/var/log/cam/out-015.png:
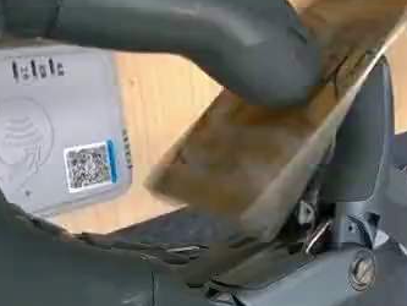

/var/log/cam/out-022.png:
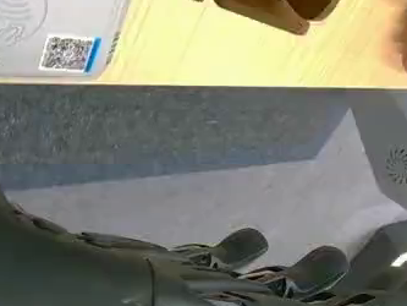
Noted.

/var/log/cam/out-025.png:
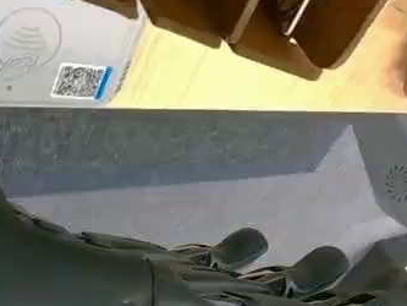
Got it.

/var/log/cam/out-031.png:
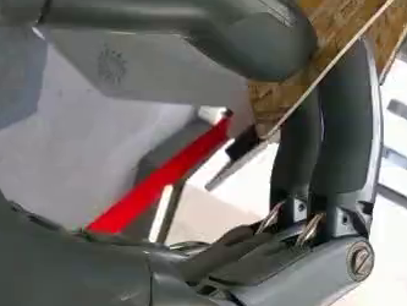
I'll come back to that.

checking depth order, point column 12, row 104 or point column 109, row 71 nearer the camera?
Point column 109, row 71
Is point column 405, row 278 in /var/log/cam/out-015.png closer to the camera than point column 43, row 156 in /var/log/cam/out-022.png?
No
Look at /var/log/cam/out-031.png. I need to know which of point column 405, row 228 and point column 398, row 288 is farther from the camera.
Point column 405, row 228
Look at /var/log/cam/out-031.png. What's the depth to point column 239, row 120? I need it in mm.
Around 1337 mm
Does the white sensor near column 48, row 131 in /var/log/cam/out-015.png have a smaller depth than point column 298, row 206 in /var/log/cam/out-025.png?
Yes
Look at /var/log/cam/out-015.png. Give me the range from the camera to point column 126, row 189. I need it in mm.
Around 295 mm
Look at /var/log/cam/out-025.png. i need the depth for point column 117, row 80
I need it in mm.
Around 284 mm
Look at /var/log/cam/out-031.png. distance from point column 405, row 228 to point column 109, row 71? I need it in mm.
Around 2441 mm
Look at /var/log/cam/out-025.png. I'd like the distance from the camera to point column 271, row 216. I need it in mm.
Around 2268 mm
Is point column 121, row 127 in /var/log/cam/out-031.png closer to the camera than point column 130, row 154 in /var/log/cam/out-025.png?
No
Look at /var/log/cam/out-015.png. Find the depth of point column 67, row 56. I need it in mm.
Around 270 mm
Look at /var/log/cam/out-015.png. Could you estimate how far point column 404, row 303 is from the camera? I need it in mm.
Around 1730 mm
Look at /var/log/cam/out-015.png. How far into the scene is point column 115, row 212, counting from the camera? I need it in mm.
Around 316 mm
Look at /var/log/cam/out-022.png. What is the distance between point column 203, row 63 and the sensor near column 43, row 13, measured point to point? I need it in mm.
Around 124 mm
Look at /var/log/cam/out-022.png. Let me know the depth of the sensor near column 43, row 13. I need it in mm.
Around 251 mm
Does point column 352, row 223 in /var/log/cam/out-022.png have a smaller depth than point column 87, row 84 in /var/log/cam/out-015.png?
No
